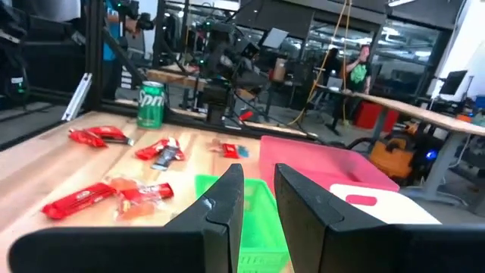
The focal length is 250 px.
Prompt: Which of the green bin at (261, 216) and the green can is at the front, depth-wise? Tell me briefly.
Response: The green bin is nearer the lens.

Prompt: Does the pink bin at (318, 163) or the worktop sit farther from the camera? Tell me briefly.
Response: the pink bin

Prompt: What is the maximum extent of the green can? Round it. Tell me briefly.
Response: 5 inches, roughly.

